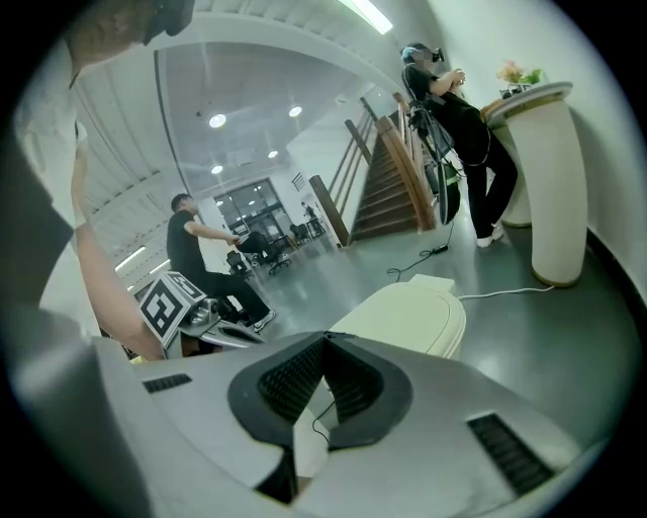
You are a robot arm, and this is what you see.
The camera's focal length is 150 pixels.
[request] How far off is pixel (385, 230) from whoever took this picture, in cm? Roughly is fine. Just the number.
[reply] 213
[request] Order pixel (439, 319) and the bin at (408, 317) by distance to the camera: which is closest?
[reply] pixel (439, 319)
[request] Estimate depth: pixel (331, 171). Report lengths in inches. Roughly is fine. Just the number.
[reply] 107
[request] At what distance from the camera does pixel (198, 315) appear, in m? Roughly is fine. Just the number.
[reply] 0.16
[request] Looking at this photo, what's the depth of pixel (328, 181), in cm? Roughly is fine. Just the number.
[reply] 265
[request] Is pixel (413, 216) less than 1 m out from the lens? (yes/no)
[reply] No.
